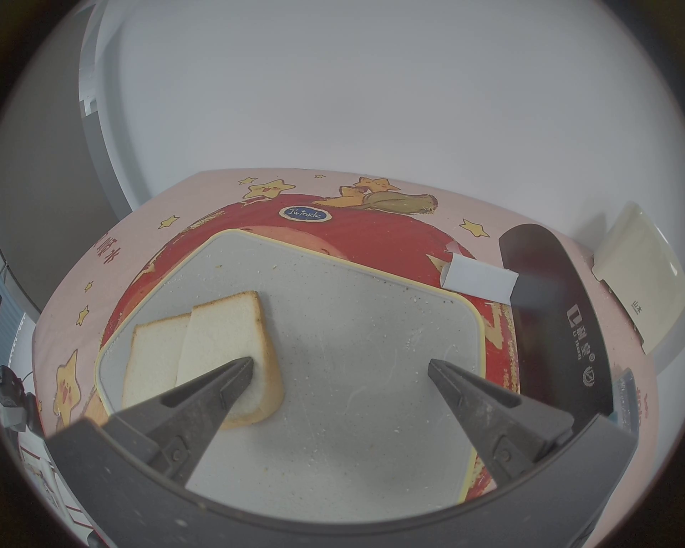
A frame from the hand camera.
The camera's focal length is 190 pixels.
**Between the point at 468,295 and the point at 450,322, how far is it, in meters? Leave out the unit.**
0.03

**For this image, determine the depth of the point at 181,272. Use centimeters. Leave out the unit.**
14

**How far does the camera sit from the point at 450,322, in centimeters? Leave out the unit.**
11

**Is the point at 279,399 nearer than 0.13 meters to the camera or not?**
Yes

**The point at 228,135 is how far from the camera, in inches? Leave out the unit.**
13

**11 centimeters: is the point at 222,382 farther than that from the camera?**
No

